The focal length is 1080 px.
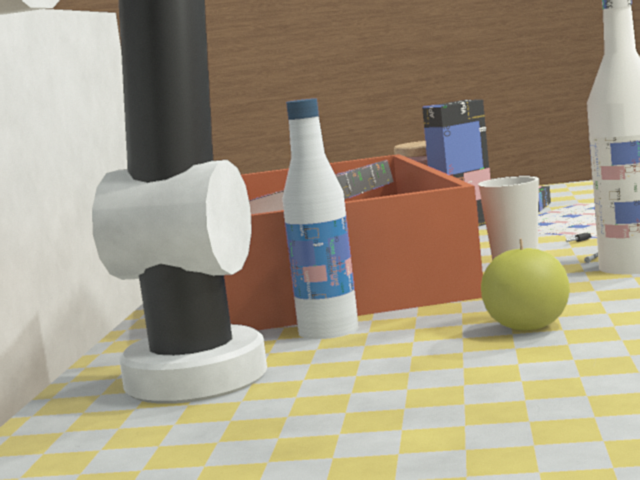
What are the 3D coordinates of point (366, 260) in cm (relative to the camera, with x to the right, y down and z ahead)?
(4.8, 2.1, 111.9)

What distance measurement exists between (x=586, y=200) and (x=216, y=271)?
2.994ft

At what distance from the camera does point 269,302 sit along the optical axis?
3.653 feet

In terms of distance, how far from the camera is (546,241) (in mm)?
1396

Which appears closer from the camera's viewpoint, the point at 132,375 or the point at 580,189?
the point at 132,375

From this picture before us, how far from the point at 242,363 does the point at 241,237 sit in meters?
0.111

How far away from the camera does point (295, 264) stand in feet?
3.457

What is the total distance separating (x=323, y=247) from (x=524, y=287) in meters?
0.197

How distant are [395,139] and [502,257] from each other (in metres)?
3.107

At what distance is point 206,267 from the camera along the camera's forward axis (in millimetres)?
905

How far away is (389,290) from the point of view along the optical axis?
1127 millimetres

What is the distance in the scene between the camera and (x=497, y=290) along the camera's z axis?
38.46 inches

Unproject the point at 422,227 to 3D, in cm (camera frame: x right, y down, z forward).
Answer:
(10.6, -1.3, 112.1)

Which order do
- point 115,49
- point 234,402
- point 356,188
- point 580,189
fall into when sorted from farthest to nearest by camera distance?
point 115,49
point 580,189
point 356,188
point 234,402

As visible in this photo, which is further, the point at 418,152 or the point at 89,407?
the point at 418,152

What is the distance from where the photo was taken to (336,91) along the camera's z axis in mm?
3948

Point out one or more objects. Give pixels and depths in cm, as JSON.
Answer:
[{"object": "bottle", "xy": [317, 232], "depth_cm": 103.6}]

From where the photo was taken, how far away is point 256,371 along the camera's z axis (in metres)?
0.935
